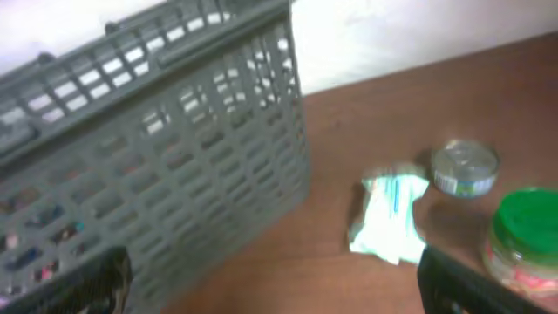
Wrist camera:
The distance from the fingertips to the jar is 251mm.
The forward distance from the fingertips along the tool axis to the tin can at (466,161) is 252mm.
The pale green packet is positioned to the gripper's right.
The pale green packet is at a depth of 310mm.
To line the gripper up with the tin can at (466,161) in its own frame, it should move 239mm right and 84mm down.
